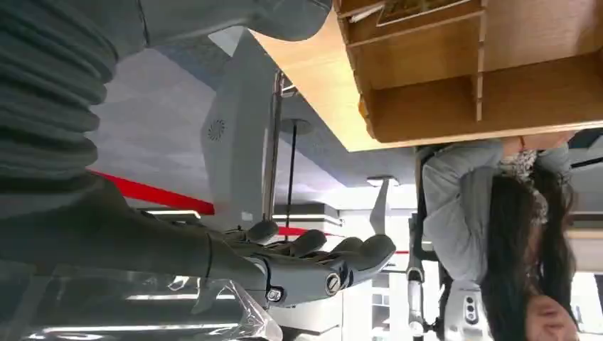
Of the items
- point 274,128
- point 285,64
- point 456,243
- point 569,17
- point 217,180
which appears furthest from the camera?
point 274,128

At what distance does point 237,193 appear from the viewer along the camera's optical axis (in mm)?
1178

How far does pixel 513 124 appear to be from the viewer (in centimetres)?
26.8

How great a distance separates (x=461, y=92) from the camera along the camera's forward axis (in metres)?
0.29

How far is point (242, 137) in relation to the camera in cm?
125.4

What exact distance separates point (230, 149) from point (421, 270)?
136.1 cm

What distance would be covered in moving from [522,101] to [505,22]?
0.230 ft

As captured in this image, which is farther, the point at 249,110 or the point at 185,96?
the point at 185,96

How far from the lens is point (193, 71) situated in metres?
1.79

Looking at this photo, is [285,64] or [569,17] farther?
[285,64]

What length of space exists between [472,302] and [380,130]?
66.84 inches

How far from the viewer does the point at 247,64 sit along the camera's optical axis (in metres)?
1.34

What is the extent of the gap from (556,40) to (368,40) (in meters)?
0.16

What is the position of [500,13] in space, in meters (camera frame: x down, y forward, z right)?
(-0.130, 0.247, 0.162)

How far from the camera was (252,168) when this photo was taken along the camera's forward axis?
4.171 ft

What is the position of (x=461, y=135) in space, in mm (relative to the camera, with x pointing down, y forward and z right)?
(-35, 283, 148)

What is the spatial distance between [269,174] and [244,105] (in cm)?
44.9

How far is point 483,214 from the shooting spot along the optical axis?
80.9cm

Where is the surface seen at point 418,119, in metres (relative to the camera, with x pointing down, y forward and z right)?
(-0.053, 0.304, 0.115)

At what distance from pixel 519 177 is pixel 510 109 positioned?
2.278 ft

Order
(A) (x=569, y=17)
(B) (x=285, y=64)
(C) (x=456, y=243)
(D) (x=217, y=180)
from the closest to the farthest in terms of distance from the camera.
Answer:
1. (A) (x=569, y=17)
2. (B) (x=285, y=64)
3. (C) (x=456, y=243)
4. (D) (x=217, y=180)

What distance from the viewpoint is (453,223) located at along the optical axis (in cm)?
81.9

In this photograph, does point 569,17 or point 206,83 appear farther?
point 206,83
